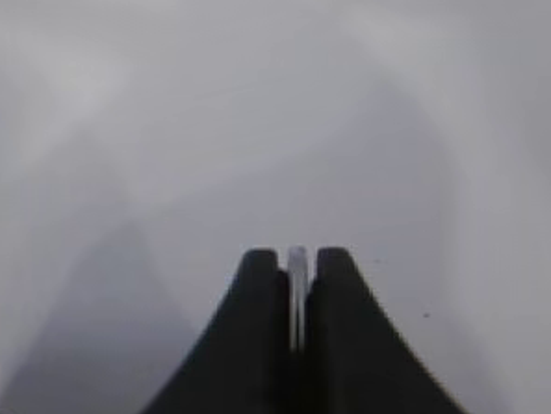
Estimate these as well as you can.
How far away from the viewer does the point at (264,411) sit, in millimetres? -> Approximately 82 mm.
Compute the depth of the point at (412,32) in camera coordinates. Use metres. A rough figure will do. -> Approximately 0.29 m.
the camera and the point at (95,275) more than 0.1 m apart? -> Yes.
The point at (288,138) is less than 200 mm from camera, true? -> No.
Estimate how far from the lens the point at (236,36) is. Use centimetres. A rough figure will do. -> Approximately 30 cm.
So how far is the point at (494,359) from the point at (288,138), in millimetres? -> Approximately 91 mm.
